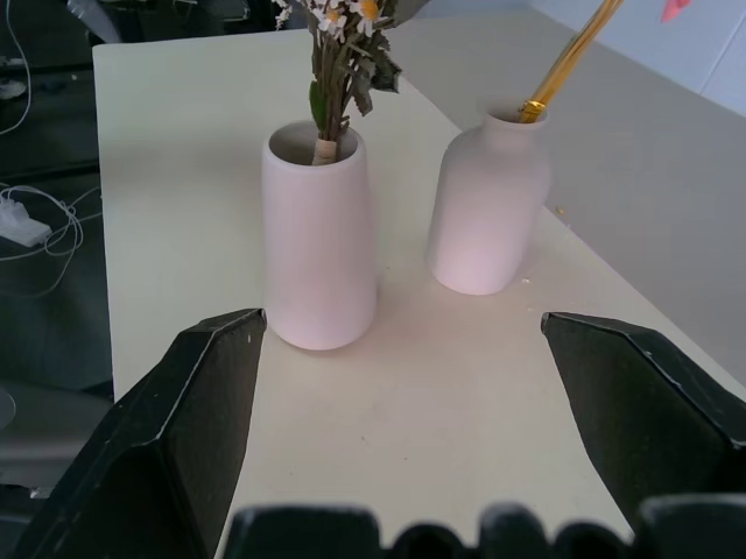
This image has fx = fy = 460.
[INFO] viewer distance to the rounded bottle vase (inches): 11.3
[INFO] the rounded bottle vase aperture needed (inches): 2.8
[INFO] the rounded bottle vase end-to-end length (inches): 5.3
